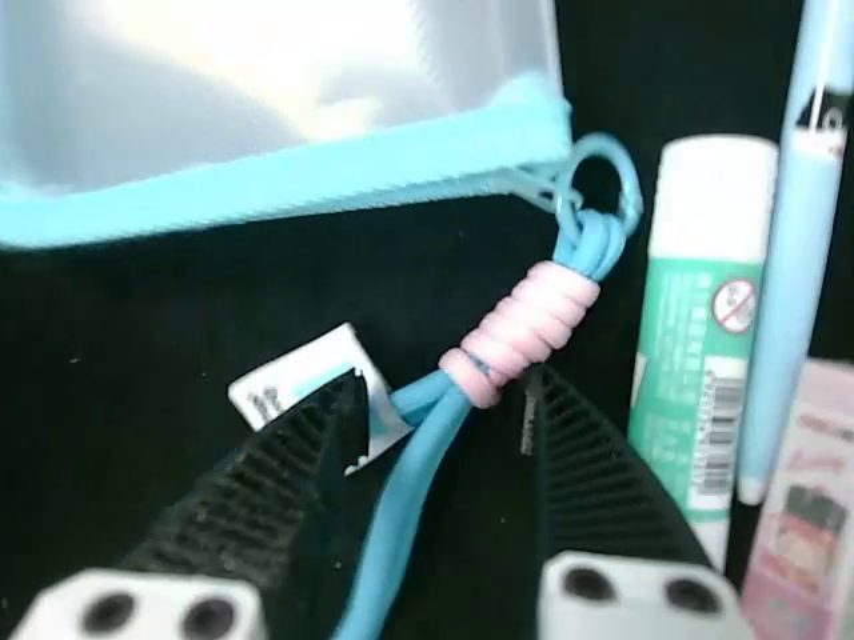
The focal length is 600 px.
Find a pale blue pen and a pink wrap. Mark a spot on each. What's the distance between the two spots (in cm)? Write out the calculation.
Pale blue pen: at (801, 200), depth ≈ 11.8 cm
Pink wrap: at (527, 328), depth ≈ 12.9 cm
Gap across the image ≈ 5.7 cm
Depth gap = 12.9 − 11.8 = 1.1 cm
Total distance = √(gap across the image² + depth gap²) = √(5.7² + 1.1²) = 5.8 cm
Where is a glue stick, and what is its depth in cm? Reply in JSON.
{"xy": [701, 334], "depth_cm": 11.7}
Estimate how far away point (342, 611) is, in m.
0.143
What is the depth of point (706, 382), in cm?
11.7
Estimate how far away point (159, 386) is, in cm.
14.9
